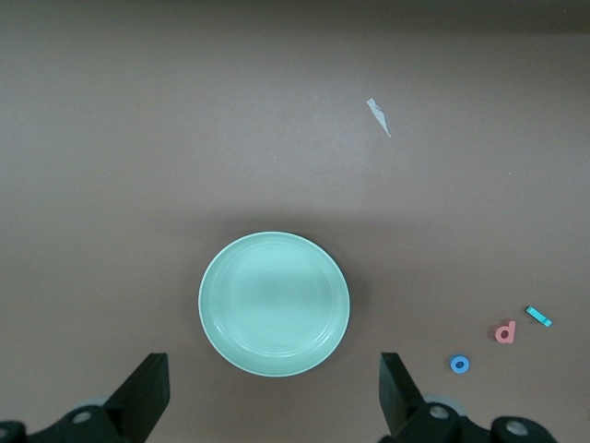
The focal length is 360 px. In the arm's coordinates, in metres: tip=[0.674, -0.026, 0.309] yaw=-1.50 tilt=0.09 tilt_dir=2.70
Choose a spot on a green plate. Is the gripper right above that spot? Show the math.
Green plate: at (275, 300)
Where the gripper would land: (299, 237)
Error right in the picture ≈ -0.036 m
Error up in the picture ≈ -0.092 m
Picture right, in the arm's axes = (cos(yaw), sin(yaw)) = (cos(-1.50), sin(-1.50)) = (0.071, -0.997)
Picture up, in the arm's axes = (-sin(yaw), cos(yaw)) = (0.997, 0.071)
Move = error right × picture right + error up × picture up = -0.036 × (0.071, -0.997) + (-0.092) × (0.997, 0.071) = (-0.094, 0.029) m
Target = tip + move = (0.674, -0.026) + (-0.094, 0.029) = (0.580, 0.003) m
Distance to move = √((-0.094)² + 0.029²) = 0.098 m
Lined up (within 0.02 m)? 0.098 ≥ 0.02, so no
